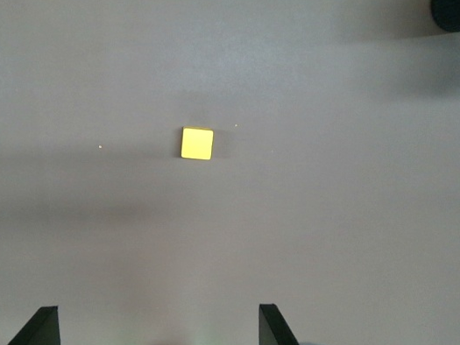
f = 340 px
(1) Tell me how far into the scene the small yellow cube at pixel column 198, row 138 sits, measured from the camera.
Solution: 57.0cm
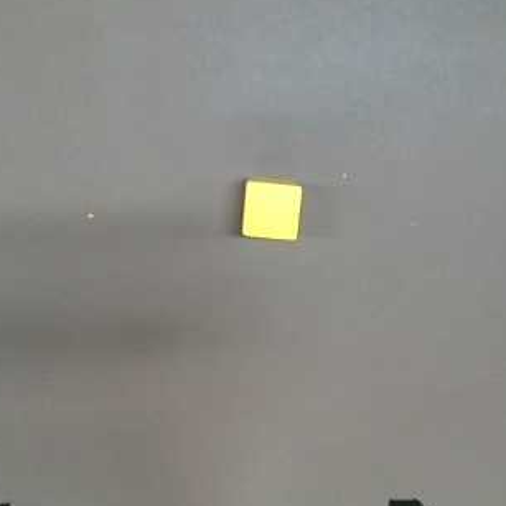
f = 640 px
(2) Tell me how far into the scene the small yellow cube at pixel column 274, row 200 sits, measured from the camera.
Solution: 57.4cm
